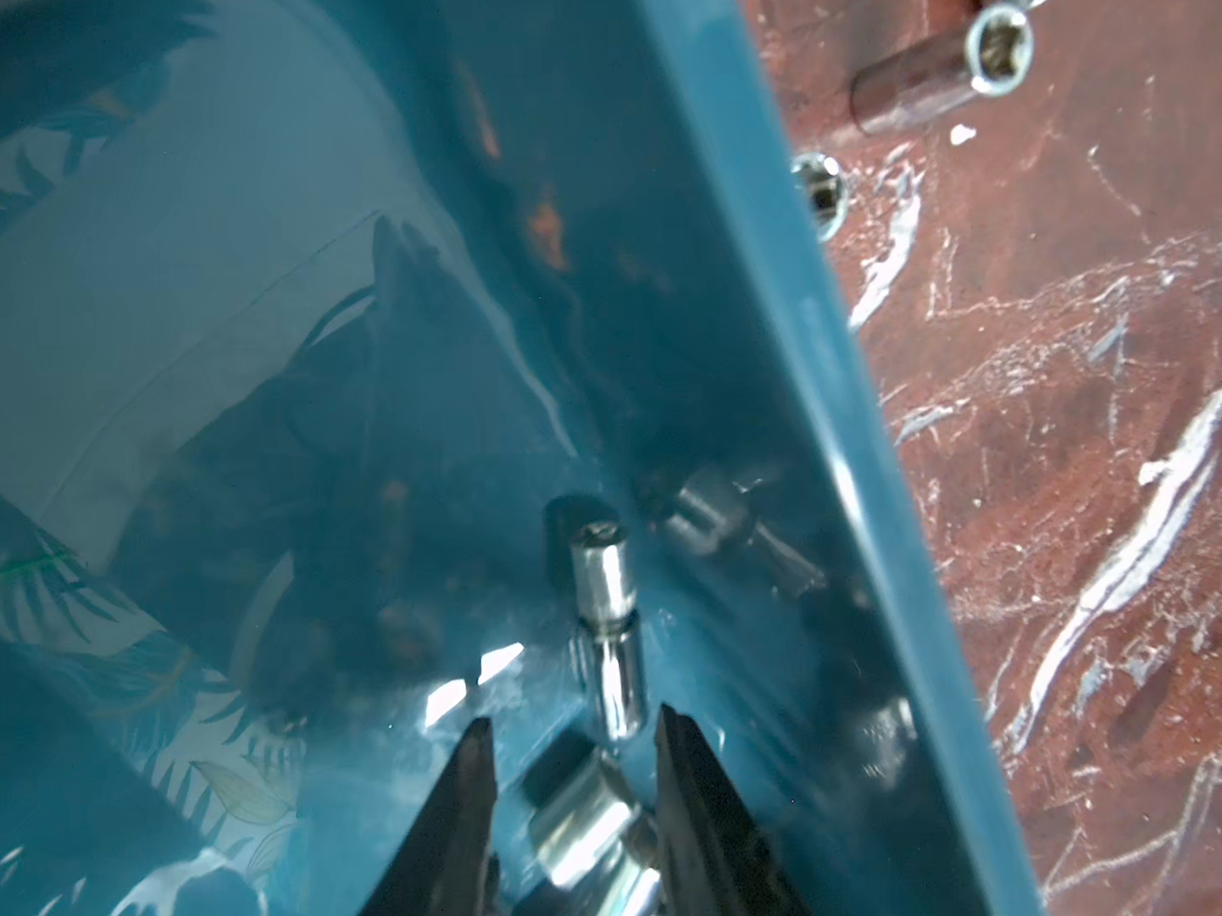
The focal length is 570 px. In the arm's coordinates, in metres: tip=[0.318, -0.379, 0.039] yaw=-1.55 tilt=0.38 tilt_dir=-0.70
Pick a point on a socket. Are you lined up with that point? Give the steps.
Socket: pixel (581, 818)
Going straight down, the gripper lands at: (558, 676)
Gap right in the image ≈ 0.003 m
Gap up in the image ≈ -0.023 m
Image right, in the arm's axes = (cos(yaw), sin(yaw)) = (cos(-1.55), sin(-1.55)) = (0.021, -1.000)
Image up, in the arm's axes = (-sin(yaw), cos(yaw)) = (1.000, 0.021)
Move = gap right · image right + gap up · image up = 0.003 · (0.021, -1.000) + (-0.023) · (1.000, 0.021) = (-0.023, -0.003) m
Target = tip + move = (0.318, -0.379) + (-0.023, -0.003) = (0.295, -0.382) m
Distance to move = √((-0.023)² + (-0.003)²) = 0.023 m
Lined up (within 0.02 m)? 0.023 ≥ 0.02, so no
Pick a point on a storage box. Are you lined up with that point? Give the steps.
Storage box: pixel (735, 202)
Going straight down, the gripper lands at: (558, 676)
Gap right in the image ≈ -0.001 m
Gap up in the image ≈ 0.073 m
Image right, in the arm's axes = (cos(yaw), sin(yaw)) = (cos(-1.55), sin(-1.55)) = (0.021, -1.000)
Image up, in the arm's axes = (-sin(yaw), cos(yaw)) = (1.000, 0.021)
Move = gap right · image right + gap up · image up = -0.001 · (0.021, -1.000) + 0.073 · (1.000, 0.021) = (0.073, 0.003) m
Target = tip + move = (0.318, -0.379) + (0.073, 0.003) = (0.391, -0.376) m
Distance to move = √(0.073² + 0.003²) = 0.073 m
Lined up (within 0.02 m)? 0.073 ≥ 0.02, so no
